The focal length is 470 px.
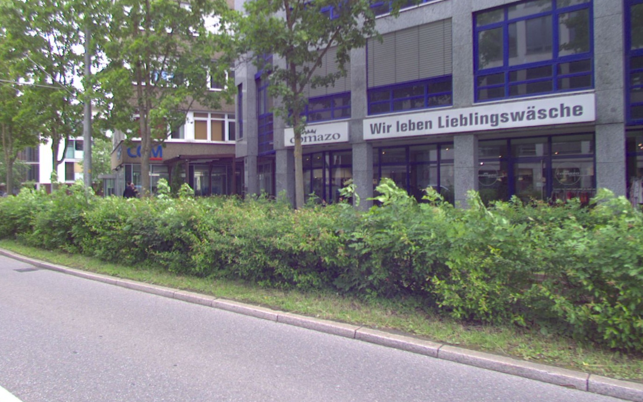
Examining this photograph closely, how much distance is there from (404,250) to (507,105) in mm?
10125

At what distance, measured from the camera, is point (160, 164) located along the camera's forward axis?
2776 centimetres

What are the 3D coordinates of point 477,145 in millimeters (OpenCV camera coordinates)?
(4776, -1672, 14936)

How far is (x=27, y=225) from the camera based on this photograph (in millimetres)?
11721

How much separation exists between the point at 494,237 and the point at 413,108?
1123 centimetres

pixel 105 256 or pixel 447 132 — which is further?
pixel 447 132

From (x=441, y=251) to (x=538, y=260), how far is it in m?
0.97

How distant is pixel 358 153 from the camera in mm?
17175

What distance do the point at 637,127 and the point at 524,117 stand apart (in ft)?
12.2

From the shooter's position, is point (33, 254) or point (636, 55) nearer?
point (33, 254)

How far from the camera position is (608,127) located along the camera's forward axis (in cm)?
1286

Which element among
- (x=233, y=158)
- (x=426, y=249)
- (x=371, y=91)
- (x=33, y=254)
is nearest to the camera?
(x=426, y=249)

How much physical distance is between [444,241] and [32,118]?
25244 millimetres

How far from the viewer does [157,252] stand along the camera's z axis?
831 centimetres

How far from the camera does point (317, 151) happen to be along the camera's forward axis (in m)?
20.9

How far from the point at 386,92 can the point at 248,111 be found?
8.37m

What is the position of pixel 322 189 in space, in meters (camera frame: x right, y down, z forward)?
(0.00, -0.57, 23.25)

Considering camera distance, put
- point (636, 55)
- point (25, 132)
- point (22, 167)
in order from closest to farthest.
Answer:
point (636, 55) < point (25, 132) < point (22, 167)

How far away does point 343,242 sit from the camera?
5.99 metres

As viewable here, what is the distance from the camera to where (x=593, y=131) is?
50.4 feet

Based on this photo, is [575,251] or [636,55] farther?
[636,55]

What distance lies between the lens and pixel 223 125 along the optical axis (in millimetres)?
34049

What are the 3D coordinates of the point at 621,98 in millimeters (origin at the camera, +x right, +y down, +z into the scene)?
(7639, -2559, 12680)
